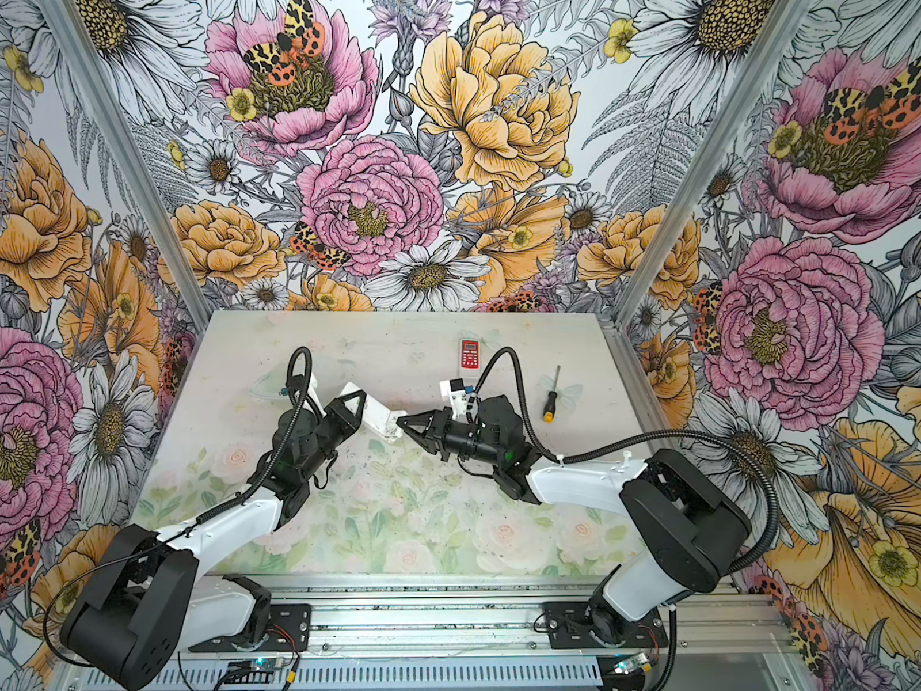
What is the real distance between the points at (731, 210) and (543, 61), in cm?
48.0
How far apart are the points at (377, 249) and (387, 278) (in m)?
0.095
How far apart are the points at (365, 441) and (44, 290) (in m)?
0.646
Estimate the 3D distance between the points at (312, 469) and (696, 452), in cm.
85.4
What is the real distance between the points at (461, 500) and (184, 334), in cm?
83.7
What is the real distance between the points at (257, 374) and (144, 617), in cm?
73.9
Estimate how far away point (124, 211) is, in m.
0.919
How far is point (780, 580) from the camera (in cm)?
77.0
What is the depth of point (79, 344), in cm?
78.4
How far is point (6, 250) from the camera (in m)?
0.635
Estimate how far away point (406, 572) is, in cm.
81.6
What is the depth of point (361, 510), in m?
0.891
